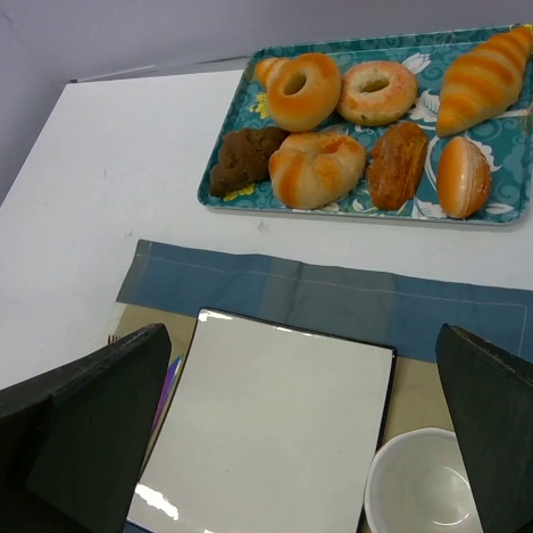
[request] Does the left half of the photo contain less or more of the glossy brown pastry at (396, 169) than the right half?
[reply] Less.
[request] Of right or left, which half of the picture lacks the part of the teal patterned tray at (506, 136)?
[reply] Left.
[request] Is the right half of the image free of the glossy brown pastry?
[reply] No.
